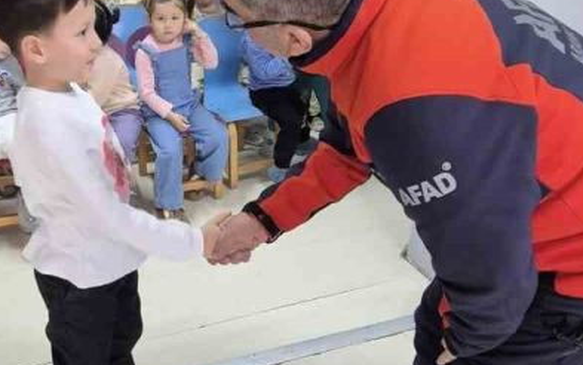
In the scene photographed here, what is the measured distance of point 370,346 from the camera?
2.23 metres

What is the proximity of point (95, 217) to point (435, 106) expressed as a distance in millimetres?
739

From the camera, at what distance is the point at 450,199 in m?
0.96

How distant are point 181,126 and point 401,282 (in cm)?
109

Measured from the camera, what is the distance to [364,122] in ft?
3.31

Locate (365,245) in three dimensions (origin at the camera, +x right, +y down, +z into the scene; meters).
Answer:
(0.29, 0.25, 2.83)

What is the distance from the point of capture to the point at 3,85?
107 inches

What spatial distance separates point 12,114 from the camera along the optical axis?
8.78ft

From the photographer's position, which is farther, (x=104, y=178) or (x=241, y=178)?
(x=241, y=178)

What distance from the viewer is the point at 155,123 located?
113 inches

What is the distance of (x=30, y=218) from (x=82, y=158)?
1.54m

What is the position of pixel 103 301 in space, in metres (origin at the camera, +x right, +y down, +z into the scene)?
(-0.42, 0.27, 1.49)

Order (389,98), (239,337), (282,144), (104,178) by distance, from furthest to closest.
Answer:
(282,144) → (239,337) → (104,178) → (389,98)

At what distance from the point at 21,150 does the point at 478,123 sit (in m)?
0.90

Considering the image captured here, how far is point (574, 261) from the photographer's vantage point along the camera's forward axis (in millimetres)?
1148

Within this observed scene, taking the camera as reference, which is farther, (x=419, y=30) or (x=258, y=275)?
(x=258, y=275)

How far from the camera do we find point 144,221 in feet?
4.54

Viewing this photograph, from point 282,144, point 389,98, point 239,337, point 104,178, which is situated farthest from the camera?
point 282,144

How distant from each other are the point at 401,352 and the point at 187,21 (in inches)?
65.3

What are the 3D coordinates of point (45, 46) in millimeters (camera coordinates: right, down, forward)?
(-491, -271, 1313)

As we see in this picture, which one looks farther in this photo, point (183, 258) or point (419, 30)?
point (183, 258)

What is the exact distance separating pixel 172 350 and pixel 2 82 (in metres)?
1.36

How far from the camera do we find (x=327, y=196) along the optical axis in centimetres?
150
